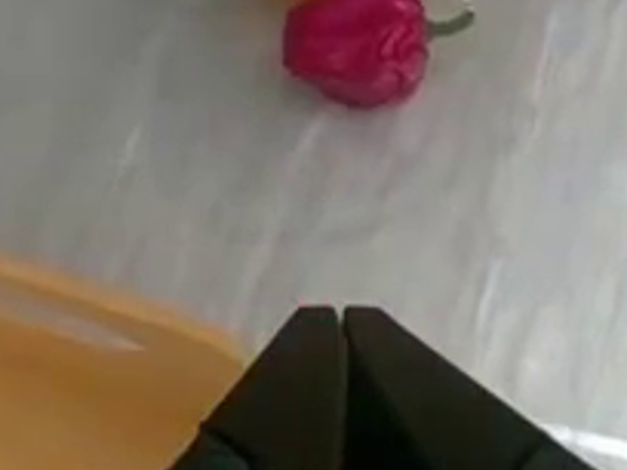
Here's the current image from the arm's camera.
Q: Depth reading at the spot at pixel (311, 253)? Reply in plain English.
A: 24.4 cm, roughly.
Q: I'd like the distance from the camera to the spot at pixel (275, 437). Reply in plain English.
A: About 7.5 cm from the camera.
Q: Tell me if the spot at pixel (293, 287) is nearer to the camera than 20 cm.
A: No
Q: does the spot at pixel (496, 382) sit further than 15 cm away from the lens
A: Yes
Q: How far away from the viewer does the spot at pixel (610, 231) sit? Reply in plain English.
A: Maybe 23.9 cm.
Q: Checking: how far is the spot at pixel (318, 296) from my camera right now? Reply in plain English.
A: Depth: 24.1 cm.
